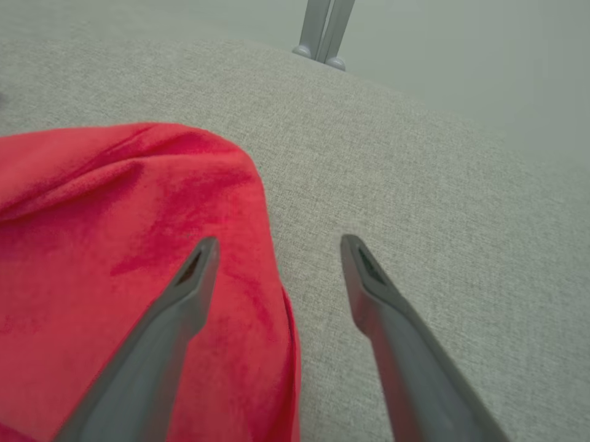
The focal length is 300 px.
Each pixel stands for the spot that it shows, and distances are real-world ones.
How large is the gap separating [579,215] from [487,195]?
0.08 meters

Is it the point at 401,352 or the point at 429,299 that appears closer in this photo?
the point at 401,352

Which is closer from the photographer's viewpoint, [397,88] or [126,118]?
[126,118]

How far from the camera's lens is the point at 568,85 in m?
0.49

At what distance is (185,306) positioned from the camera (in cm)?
7.6

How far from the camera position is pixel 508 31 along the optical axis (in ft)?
1.51

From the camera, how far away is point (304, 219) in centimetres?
17.4

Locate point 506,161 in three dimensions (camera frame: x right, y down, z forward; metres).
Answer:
(0.176, -0.050, 0.265)

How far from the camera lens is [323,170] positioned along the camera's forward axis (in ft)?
0.65

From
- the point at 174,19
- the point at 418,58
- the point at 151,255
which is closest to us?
the point at 151,255

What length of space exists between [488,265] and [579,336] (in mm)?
60

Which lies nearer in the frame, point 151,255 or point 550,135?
point 151,255

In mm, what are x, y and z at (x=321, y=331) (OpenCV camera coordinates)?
(12, 52, 142)

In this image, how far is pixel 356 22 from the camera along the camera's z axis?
0.51m

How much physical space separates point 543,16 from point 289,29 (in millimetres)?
382

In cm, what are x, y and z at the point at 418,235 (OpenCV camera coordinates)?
(7.3, 0.9, 18.7)

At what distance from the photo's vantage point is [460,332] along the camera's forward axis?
0.16 m

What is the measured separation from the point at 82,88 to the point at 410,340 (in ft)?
0.80

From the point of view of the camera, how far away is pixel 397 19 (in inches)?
19.43

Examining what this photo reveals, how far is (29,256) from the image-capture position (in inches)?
4.77

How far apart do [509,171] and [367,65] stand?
1.289 feet

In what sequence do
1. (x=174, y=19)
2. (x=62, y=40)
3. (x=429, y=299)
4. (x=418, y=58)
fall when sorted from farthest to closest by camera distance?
(x=418, y=58) → (x=174, y=19) → (x=62, y=40) → (x=429, y=299)
